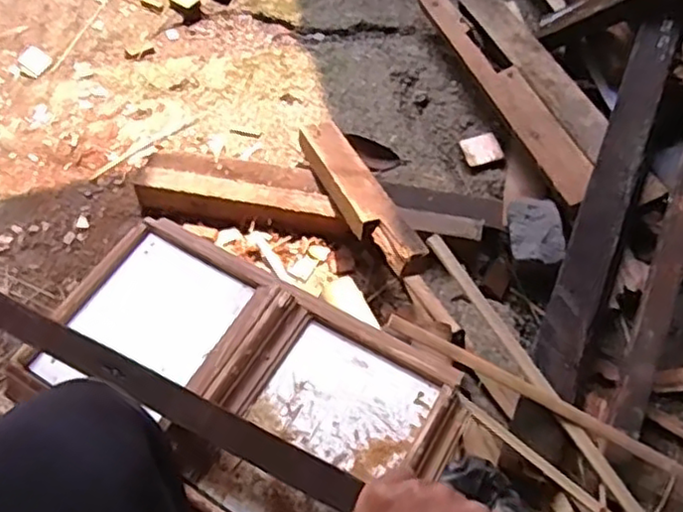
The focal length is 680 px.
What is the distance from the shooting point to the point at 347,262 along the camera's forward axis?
102.1cm

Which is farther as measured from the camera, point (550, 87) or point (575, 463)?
point (550, 87)

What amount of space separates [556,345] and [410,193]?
1.056 feet

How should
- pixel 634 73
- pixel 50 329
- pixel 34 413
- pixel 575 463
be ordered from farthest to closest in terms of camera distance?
pixel 634 73 → pixel 575 463 → pixel 50 329 → pixel 34 413

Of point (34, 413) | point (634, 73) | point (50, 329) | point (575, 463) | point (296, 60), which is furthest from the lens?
point (296, 60)

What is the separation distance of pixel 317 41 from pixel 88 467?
3.623 ft

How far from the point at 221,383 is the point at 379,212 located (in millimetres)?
422

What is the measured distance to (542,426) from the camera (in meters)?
0.81

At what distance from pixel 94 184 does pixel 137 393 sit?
2.166 feet

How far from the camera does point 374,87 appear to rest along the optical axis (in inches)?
48.80

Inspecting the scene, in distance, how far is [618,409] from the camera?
84.2cm

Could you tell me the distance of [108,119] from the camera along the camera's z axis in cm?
120.4

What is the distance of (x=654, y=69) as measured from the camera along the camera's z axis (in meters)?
0.98

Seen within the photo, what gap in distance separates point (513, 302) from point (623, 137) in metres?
0.27

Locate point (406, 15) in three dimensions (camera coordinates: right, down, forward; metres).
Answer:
(0.132, -0.494, 1.382)

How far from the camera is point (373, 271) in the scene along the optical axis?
1007 mm

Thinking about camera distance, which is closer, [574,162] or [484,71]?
[574,162]

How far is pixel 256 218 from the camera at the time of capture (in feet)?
3.39

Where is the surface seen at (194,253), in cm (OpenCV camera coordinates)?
(-14.5, -0.3, 65.5)

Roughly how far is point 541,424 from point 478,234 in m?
0.28

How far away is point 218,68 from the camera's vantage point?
50.54 inches

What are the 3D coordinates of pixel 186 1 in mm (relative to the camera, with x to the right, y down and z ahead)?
(-334, -549, 1415)

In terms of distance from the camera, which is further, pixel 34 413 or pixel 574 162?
pixel 574 162
